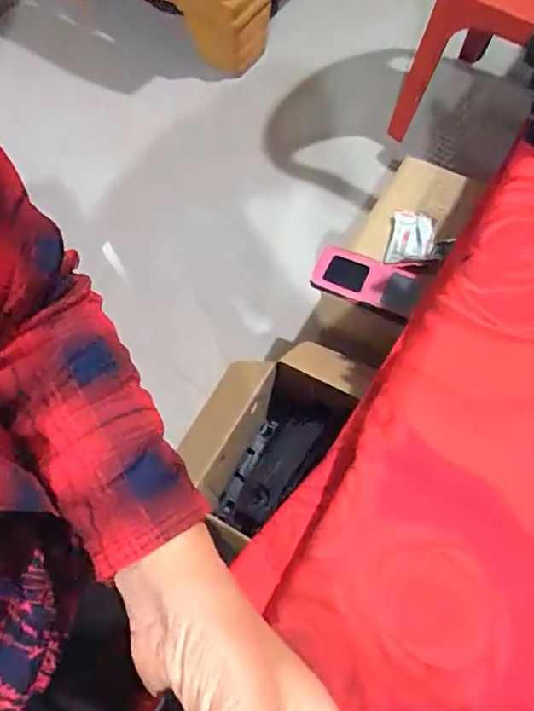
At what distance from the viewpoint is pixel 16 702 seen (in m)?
0.300

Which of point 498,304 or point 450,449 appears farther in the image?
point 498,304

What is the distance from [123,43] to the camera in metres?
1.499

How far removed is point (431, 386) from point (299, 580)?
168mm

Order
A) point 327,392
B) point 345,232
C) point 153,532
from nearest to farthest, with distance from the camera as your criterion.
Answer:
point 153,532 → point 327,392 → point 345,232

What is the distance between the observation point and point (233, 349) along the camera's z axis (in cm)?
101.7

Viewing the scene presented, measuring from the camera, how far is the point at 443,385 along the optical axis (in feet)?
1.281

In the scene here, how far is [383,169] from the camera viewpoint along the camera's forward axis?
4.021 feet

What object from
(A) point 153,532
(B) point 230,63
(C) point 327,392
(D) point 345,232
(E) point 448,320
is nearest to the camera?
(A) point 153,532

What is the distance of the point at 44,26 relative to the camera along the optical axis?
1504 millimetres

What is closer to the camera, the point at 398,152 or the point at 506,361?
the point at 506,361

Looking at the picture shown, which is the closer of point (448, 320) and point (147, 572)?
point (147, 572)

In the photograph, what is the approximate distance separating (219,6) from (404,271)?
3.036ft

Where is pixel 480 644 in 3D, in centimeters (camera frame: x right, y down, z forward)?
(12.4, 16.8, 30.4)

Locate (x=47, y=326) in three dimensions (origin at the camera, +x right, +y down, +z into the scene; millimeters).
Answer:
(-121, -16, 289)

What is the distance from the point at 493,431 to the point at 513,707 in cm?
16.4

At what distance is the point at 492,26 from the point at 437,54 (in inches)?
12.45

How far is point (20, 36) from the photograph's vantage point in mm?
1534

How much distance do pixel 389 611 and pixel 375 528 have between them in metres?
0.047

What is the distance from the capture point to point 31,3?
4.810 ft

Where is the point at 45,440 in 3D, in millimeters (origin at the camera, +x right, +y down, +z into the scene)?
(-116, 44, 275)

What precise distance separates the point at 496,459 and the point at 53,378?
0.955 feet

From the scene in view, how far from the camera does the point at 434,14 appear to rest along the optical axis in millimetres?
1386
